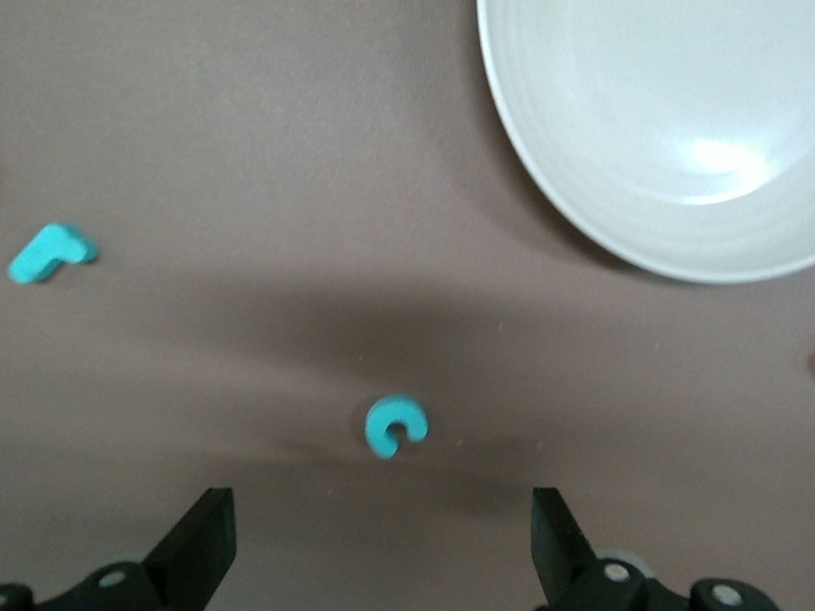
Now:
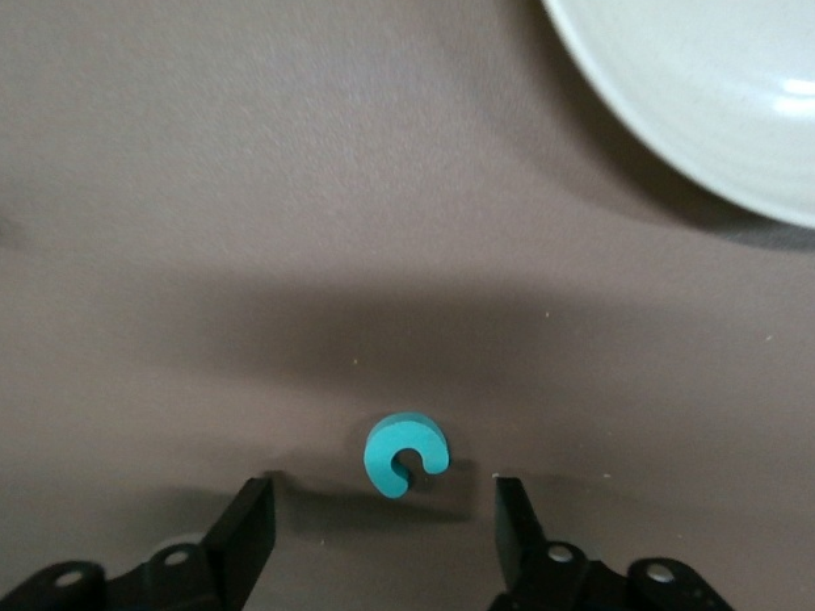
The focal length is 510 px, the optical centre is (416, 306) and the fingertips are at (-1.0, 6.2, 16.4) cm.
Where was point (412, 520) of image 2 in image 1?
[400, 475]
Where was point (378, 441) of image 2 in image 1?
[375, 416]
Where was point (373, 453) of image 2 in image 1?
[371, 426]
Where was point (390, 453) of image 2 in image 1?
[384, 426]
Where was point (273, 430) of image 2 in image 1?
[295, 407]
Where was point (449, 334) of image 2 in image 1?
[430, 337]
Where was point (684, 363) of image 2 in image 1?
[598, 363]
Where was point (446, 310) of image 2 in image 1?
[428, 320]
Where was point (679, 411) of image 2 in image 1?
[595, 398]
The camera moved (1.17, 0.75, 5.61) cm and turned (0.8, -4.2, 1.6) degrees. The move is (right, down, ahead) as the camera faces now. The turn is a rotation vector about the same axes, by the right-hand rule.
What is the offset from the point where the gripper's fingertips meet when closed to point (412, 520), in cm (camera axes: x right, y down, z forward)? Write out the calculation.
Match in image 1: (400, 475)
Lens distortion: small
Without the rotation = (400, 475) rotated by (-0.8, 4.2, -1.6) degrees = (442, 483)
Parallax in y = 483 - 520 = -37 px
Pixels from centre = 483 - 306 = 177 px
Depth = (focal length · move down - pixels from centre · move ahead) / parallax = (510 · 0.75 - 177 · 5.61) / (-37) = (382.5 - 992.97) / (-37) = -610.47 / (-37) = 16.5 cm
Right of the camera = (x - centre x) · depth / focal length = (412 - 416) · 16.5 / 510 = -0.1 cm
Down from the camera = (y - centre y) · depth / focal length = (520 - 306) · 16.5 / 510 = 6.9 cm
Offset = (right, down, depth) - fingertips = (-0.1, 6.9, 16.5) - (-1.0, 6.2, 16.4) = (0.9, 0.7, 0.1) cm
Would the fingertips close on that exact spot? yes
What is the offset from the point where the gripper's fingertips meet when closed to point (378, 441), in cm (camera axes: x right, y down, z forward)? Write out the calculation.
Match in image 1: (375, 416)
Lens distortion: small
Without the rotation = (375, 416) rotated by (-0.8, 4.2, -1.6) degrees = (416, 424)
Parallax in x = 416 - 378 = 38 px
Pixels from centre = 416 - 416 = 0 px
Depth = (focal length · move right - pixels from centre · move ahead) / parallax = (510 · 1.17 - 0 · 5.61) / 38 = (596.7 - 0) / 38 = 596.7 / 38 = 15.7 cm
Right of the camera = (x - centre x) · depth / focal length = (378 - 416) · 15.7 / 510 = -1.2 cm
Down from the camera = (y - centre y) · depth / focal length = (441 - 306) · 15.7 / 510 = 4.2 cm
Offset = (right, down, depth) - fingertips = (-1.2, 4.2, 15.7) - (-1.0, 6.2, 16.4) = (-0.2, -2.0, -0.7) cm
Would the fingertips close on that exact spot? no
